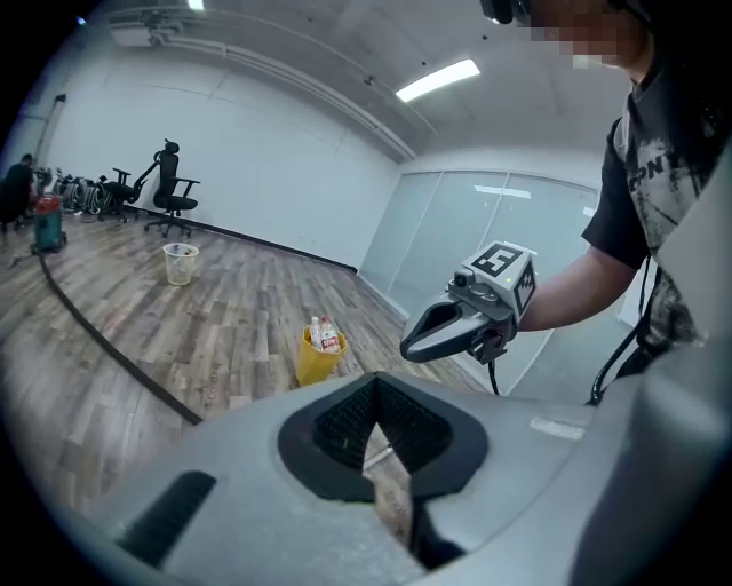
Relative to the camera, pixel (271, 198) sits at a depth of 241 cm.
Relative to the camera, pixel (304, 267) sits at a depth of 262 cm.
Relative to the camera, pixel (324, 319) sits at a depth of 90 cm.
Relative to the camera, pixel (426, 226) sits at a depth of 248 cm.
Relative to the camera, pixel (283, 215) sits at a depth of 264 cm.
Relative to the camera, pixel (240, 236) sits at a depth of 243 cm.
